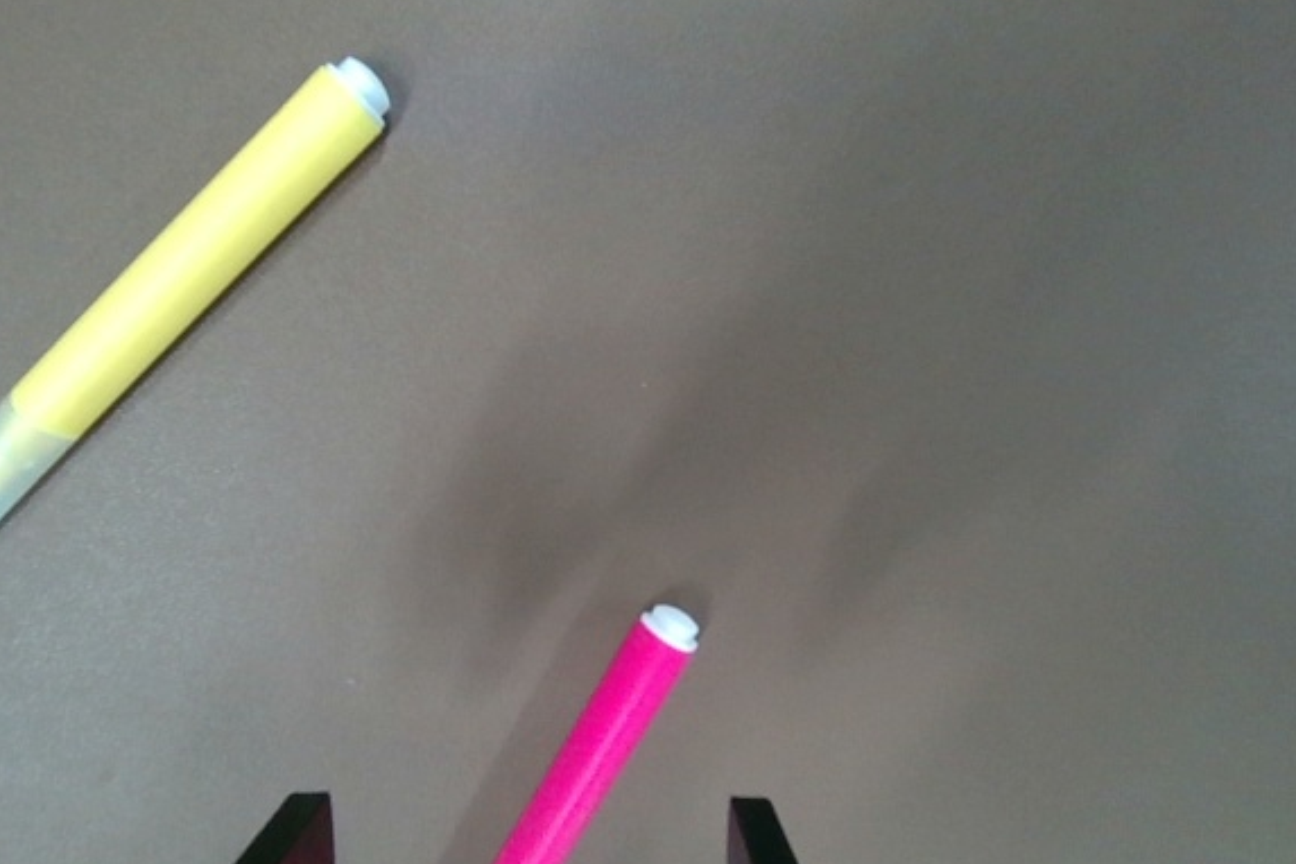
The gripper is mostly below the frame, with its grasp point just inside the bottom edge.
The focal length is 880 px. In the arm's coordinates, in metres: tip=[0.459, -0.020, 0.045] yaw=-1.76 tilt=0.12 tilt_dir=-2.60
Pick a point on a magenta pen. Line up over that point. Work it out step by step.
Magenta pen: pixel (659, 648)
Spot straight below the gripper: (533, 718)
Gap right in the picture ≈ 0.031 m
Gap up in the picture ≈ 0.020 m
Picture right, in the arm's axes = (cos(yaw), sin(yaw)) = (cos(-1.76), sin(-1.76)) = (-0.188, -0.982)
Picture up, in the arm's axes = (-sin(yaw), cos(yaw)) = (0.982, -0.188)
Move = gap right · picture right + gap up · picture up = 0.031 · (-0.188, -0.982) + 0.020 · (0.982, -0.188) = (0.014, -0.034) m
New position = tip + move = (0.459, -0.020) + (0.014, -0.034) = (0.473, -0.054) m
Length of the move = √(0.014² + (-0.034)²) = 0.037 m
Lined up to begin with (within 0.02 m)? 0.037 ≥ 0.02, so no
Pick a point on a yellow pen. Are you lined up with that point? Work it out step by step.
Yellow pen: pixel (331, 118)
Spot straight below the gripper: (533, 718)
Gap right in the picture ≈ -0.035 m
Gap up in the picture ≈ 0.134 m
Picture right, in the arm's axes = (cos(yaw), sin(yaw)) = (cos(-1.76), sin(-1.76)) = (-0.188, -0.982)
Picture up, in the arm's axes = (-sin(yaw), cos(yaw)) = (0.982, -0.188)
Move = gap right · picture right + gap up · picture up = -0.035 · (-0.188, -0.982) + 0.134 · (0.982, -0.188) = (0.138, 0.009) m
New position = tip + move = (0.459, -0.020) + (0.138, 0.009) = (0.597, -0.011) m
Length of the move = √(0.138² + 0.009²) = 0.138 m
Lined up (within 0.02 m)? 0.138 ≥ 0.02, so no
